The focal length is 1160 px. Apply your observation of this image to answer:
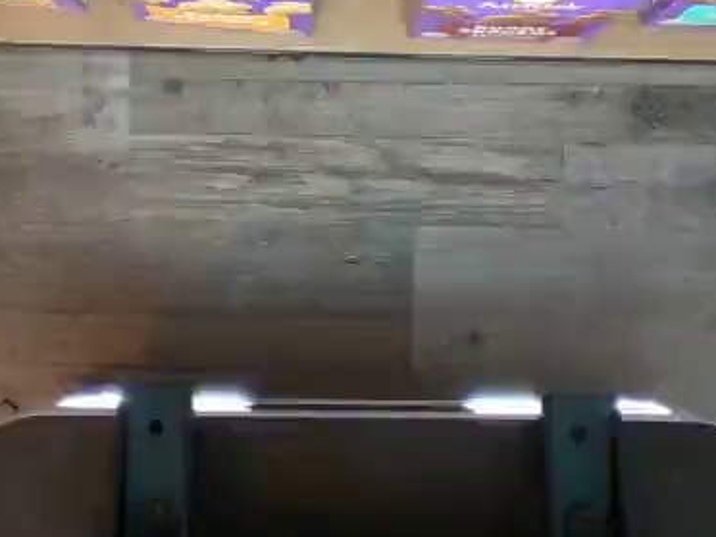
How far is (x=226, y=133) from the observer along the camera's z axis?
3.275 feet

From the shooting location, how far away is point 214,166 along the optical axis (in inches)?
39.32

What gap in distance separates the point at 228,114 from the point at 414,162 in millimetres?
167

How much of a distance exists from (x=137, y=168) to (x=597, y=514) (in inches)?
20.56

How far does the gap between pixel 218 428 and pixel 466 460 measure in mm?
144

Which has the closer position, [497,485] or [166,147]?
[497,485]

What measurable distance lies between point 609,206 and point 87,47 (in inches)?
18.19

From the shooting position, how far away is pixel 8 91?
0.990m

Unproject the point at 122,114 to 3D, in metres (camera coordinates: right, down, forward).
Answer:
(-0.205, -0.134, 0.994)

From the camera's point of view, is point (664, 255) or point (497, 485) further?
point (664, 255)

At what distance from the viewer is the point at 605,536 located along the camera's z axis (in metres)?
0.649

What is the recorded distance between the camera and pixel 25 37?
3.037 ft

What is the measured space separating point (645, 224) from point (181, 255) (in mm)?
399

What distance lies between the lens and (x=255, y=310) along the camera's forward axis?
100.4cm

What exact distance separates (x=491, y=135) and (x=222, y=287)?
267 millimetres

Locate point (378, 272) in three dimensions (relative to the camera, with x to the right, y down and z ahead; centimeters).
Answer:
(1.8, 0.3, 100.6)

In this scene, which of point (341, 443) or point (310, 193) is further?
point (310, 193)

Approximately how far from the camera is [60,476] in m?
0.673

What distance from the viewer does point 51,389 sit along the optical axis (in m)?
1.000

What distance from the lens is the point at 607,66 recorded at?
100.7 cm

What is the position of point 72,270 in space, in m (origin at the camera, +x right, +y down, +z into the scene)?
(-0.249, 0.002, 0.998)
